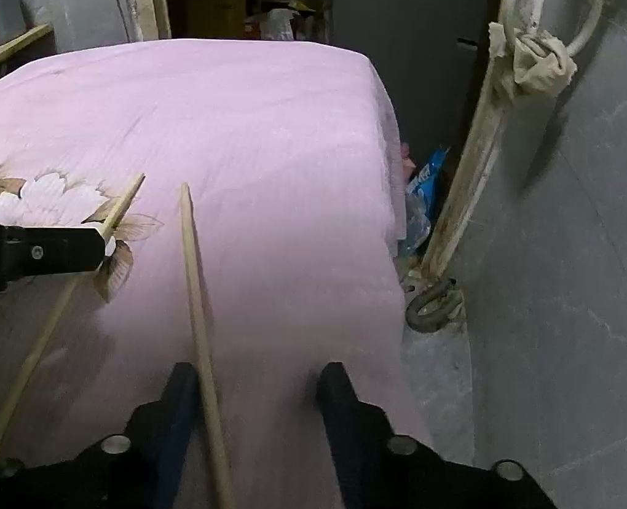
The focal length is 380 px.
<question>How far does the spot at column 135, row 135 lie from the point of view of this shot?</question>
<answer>approx. 22.9 centimeters</answer>
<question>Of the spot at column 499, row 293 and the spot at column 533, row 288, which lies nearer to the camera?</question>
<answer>the spot at column 533, row 288</answer>
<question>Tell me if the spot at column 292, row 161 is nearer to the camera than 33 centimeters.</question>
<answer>yes</answer>
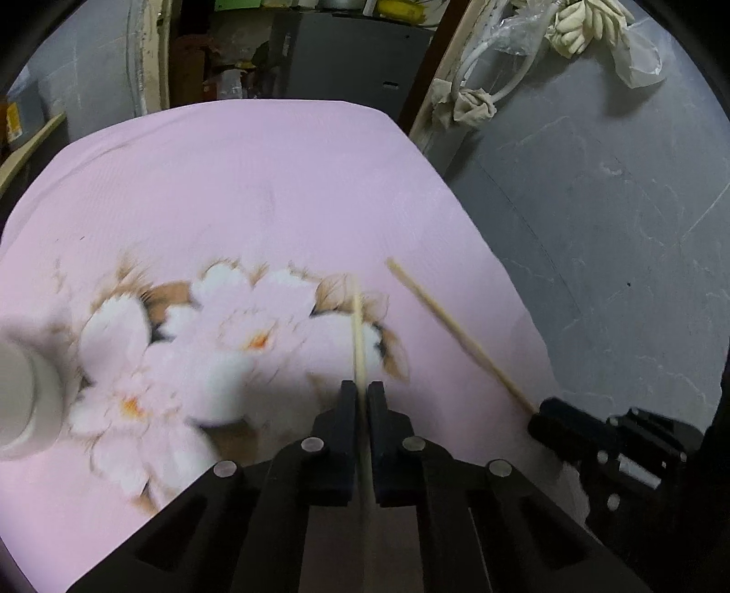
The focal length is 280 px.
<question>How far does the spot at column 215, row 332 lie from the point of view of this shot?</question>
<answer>approx. 12.0 centimeters</answer>
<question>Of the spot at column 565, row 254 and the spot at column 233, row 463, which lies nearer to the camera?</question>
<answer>the spot at column 233, row 463</answer>
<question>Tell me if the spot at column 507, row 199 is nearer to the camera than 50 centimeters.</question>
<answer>no</answer>
